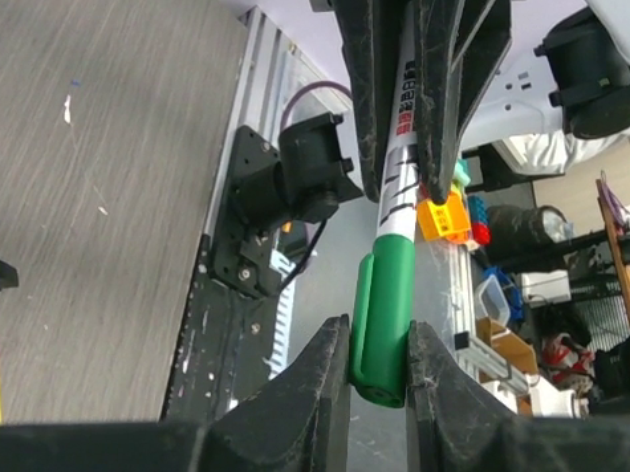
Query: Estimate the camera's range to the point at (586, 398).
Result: I'd estimate 108.5cm.
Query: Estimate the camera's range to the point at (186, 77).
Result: I'd estimate 63.9cm.
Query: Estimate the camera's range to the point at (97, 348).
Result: I'd estimate 45.4cm.
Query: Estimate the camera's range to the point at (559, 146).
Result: I'd estimate 171.3cm.
